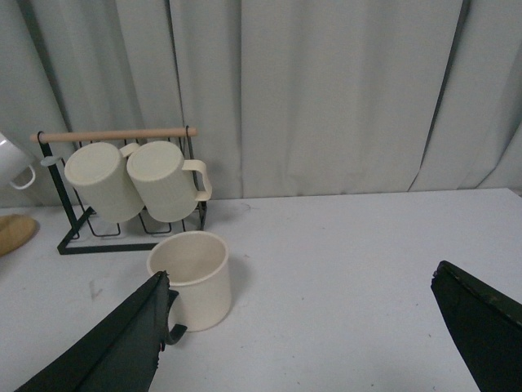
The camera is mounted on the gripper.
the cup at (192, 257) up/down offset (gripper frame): Down: 0.22 m.
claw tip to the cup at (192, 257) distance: 0.36 m.
